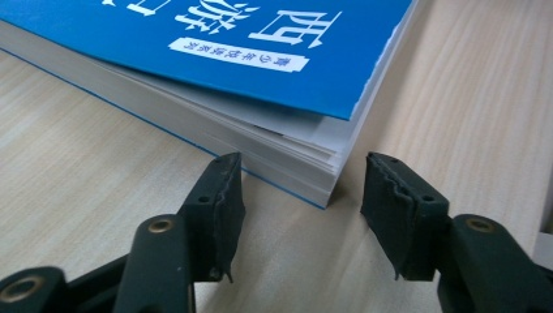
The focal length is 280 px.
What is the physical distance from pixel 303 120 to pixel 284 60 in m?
0.027

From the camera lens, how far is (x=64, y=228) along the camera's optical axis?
4.57 inches

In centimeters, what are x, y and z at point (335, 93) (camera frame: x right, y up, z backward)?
(1.7, 1.9, -8.3)

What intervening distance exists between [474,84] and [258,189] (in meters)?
0.129

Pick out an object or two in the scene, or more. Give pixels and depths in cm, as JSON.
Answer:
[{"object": "book", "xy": [274, 84], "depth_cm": 8.8}]

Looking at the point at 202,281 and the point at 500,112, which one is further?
the point at 500,112

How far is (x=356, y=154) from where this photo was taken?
122mm

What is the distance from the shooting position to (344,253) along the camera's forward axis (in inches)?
4.43

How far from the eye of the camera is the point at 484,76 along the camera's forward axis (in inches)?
5.97

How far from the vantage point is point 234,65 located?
3.78 inches

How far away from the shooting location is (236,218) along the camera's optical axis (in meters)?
0.085

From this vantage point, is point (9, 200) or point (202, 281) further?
point (9, 200)

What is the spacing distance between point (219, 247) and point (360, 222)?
0.062m

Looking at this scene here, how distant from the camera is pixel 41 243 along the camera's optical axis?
0.113 m

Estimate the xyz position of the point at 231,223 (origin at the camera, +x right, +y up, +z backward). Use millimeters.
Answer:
(-13, -19, -80)

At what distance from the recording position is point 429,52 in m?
0.159

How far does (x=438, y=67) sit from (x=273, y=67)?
10.9cm
